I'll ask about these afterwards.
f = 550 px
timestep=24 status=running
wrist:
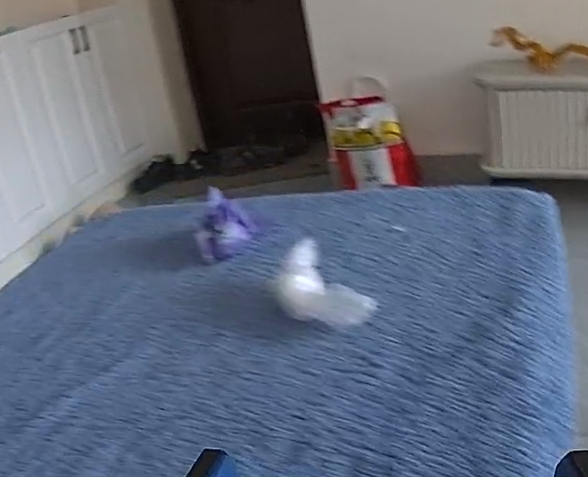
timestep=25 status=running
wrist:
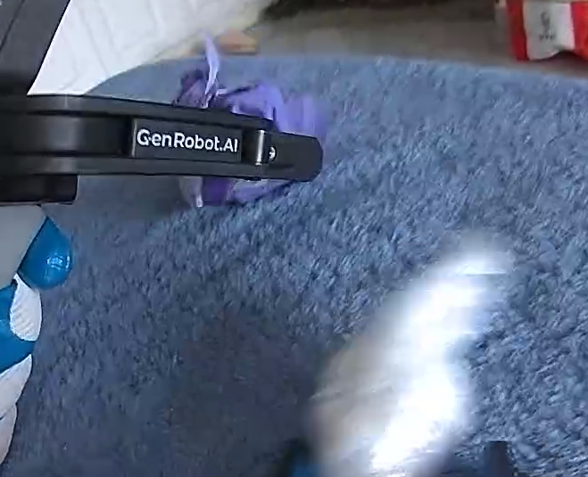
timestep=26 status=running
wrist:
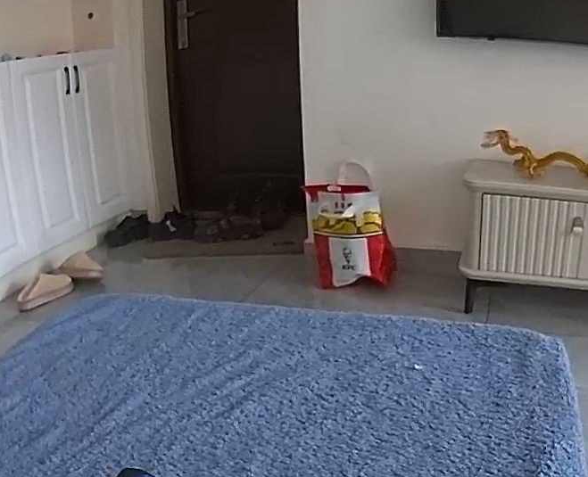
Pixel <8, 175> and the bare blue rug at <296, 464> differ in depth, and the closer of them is the bare blue rug at <296, 464>.
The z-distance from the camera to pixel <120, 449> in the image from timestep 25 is 16 cm.
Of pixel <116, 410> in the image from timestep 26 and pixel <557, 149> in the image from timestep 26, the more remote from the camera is pixel <557, 149> in the image from timestep 26.
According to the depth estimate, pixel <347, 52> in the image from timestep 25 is 171 cm from the camera.
